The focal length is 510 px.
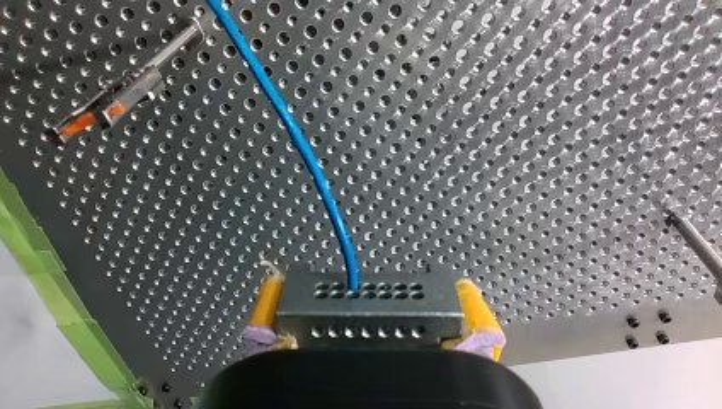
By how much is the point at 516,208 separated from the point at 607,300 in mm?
145

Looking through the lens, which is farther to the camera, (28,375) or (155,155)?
(28,375)

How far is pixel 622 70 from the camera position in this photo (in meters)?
0.37

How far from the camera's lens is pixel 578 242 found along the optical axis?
1.486 ft

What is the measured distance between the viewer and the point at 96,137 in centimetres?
40.9

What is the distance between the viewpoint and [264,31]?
1.178 feet

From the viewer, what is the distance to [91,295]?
19.93 inches

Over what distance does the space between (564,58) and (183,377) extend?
1.623 feet

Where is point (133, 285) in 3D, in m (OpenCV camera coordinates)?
(-0.222, 0.064, 0.497)

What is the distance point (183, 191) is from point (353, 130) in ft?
0.51

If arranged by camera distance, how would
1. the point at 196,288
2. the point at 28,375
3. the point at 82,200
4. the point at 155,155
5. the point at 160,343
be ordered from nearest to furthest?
the point at 155,155, the point at 82,200, the point at 196,288, the point at 160,343, the point at 28,375

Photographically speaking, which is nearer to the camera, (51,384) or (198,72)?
(198,72)

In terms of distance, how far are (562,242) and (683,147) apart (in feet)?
0.39

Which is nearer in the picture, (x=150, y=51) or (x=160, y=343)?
(x=150, y=51)

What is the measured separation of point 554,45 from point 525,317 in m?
0.27

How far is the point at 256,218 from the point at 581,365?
0.37 m

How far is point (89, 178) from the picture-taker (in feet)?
1.41

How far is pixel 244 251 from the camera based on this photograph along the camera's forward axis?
1.540 feet

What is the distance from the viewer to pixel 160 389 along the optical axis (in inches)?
23.02

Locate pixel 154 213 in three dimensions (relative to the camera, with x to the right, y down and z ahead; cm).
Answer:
(-18.4, -0.4, 45.4)

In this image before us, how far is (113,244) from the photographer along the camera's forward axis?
468 mm

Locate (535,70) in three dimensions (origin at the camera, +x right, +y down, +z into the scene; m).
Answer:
(0.124, -0.106, 0.369)

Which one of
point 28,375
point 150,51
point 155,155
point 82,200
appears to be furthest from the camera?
point 28,375
